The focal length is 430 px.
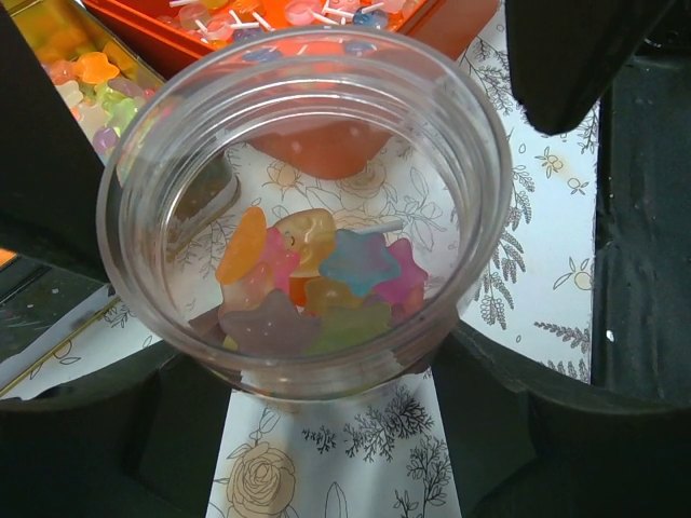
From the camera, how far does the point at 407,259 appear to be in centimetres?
11.7

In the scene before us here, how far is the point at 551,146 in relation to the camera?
0.21m

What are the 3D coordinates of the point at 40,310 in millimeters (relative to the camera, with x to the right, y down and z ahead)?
(-120, 19, 170)

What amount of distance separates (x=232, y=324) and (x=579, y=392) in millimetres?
70

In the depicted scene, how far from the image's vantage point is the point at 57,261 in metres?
0.06

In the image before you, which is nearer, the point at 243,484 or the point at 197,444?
the point at 197,444

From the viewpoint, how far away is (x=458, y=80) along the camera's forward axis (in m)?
0.07

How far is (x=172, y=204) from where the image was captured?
84mm

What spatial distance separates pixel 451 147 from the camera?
8.5cm

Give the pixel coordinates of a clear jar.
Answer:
(303,206)

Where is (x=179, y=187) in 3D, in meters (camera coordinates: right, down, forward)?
(-0.032, -0.015, 0.085)

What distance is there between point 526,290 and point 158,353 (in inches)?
5.94

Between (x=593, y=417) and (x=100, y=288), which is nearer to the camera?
(x=593, y=417)

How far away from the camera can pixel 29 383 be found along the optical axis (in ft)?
0.61

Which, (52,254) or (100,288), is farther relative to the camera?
(100,288)

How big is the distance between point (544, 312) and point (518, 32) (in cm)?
13.6

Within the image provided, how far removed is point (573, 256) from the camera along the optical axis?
0.616ft
